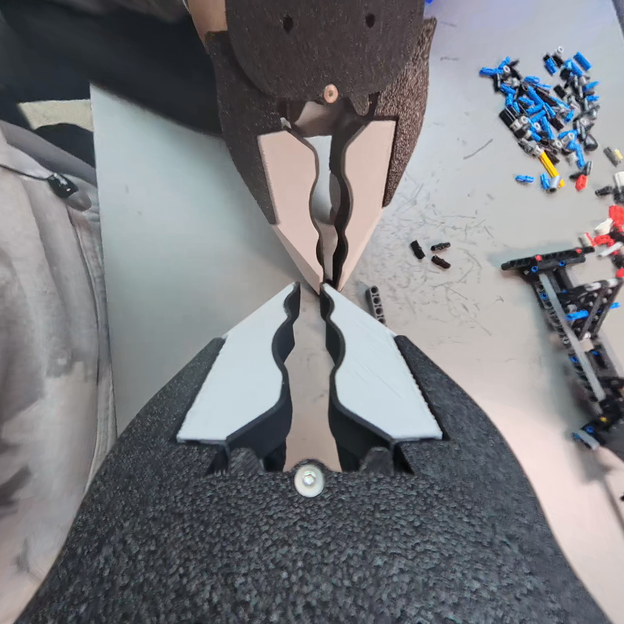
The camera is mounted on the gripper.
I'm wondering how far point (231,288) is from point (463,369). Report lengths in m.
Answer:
0.189m.
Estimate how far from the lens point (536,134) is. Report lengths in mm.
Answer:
260mm.
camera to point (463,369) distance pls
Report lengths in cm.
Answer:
20.9cm.
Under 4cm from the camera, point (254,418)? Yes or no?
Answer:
No.
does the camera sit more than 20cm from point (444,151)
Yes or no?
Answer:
Yes.
